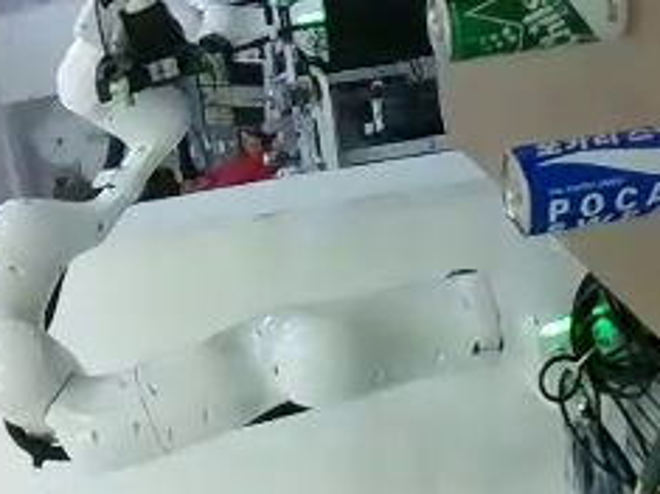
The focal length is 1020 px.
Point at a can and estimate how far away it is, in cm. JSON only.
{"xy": [641, 172], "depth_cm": 54.0}
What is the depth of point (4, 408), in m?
1.08
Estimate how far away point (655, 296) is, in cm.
69.2
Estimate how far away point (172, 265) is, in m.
2.03
